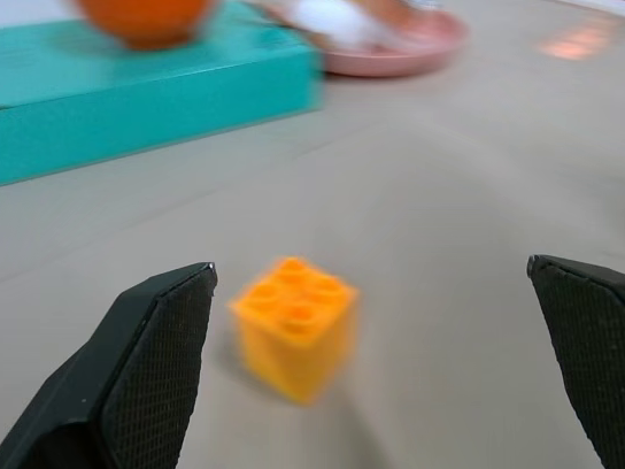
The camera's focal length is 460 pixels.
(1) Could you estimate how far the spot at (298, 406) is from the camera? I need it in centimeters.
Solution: About 16.3 cm
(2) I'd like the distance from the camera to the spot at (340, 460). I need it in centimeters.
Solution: About 14.7 cm
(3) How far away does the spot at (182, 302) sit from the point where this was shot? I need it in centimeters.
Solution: About 8.2 cm
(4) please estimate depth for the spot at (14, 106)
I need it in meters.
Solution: About 0.252 m
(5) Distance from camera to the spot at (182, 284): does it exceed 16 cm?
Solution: No
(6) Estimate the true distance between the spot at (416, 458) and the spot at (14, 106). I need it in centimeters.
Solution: About 26.5 cm
